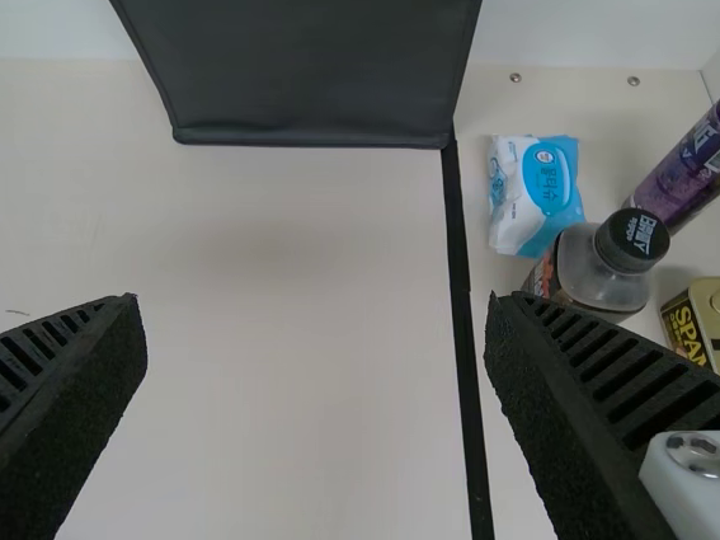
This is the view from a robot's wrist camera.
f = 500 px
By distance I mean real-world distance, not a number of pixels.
distance between the spot at (512, 127) and the spot at (494, 205)	12.3 cm
estimated depth of the spot at (512, 127)	56.8 cm
farther-by the spot at (26, 285) vs the spot at (81, 530)	8.8 cm
the spot at (26, 285) / the spot at (640, 468) distance	53.6 cm
the spot at (111, 19) depth estimate	55.5 cm
